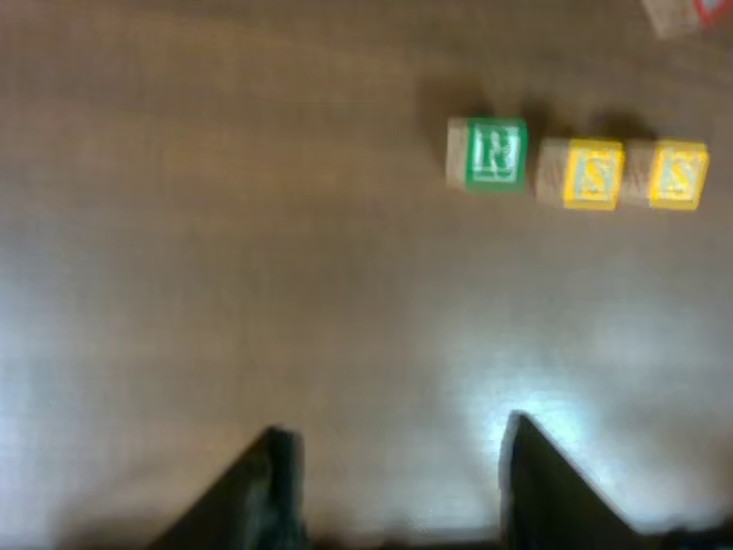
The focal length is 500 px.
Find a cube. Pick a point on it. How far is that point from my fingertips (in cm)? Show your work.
Where the fingertips would meet: pixel (378, 452), depth ≈ 9.5 cm
Cube: pixel (486, 139), depth ≈ 24.6 cm
Ahead = object depth - fingertip depth = 24.6 - 9.5 = 15.1 cm
Right of the fingertips ≈ 5.2 cm
Down from the fingertips ≈ -10.2 cm
Total distance = √(ahead² + right² + down²) = √(15.1² + 5.2² + (-10.2)²) = 18.9 cm
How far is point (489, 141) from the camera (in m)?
0.247
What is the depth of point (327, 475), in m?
0.316
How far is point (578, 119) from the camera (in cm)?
28.3
